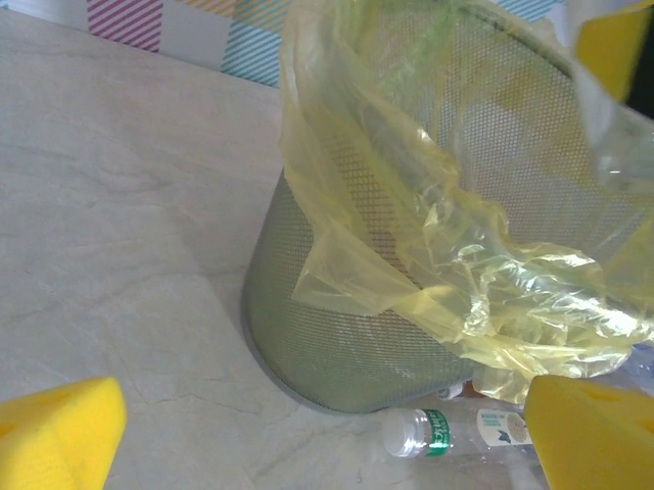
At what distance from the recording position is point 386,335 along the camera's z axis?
23.4 cm

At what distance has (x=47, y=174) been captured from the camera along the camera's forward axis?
1.299 feet

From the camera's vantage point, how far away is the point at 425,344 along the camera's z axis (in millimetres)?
222

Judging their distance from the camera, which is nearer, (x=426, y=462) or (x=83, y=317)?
(x=83, y=317)

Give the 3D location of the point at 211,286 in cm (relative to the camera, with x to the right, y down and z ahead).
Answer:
(-10.9, 4.0, 39.8)

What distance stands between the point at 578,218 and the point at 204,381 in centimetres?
34.0

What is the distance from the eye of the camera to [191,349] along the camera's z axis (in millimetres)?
357

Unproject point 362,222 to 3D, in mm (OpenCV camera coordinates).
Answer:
(18, -11, 177)

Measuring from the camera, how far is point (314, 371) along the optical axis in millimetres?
318

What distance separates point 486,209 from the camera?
0.474 ft

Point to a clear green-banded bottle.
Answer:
(450,429)

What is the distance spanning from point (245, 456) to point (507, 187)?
33.0cm

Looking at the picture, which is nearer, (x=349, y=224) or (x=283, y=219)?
(x=349, y=224)

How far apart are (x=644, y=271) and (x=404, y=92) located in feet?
0.722

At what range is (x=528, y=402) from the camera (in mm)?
93

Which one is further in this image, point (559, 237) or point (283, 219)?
point (559, 237)

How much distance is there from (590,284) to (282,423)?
0.282 metres

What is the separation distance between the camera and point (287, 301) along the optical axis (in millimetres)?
291
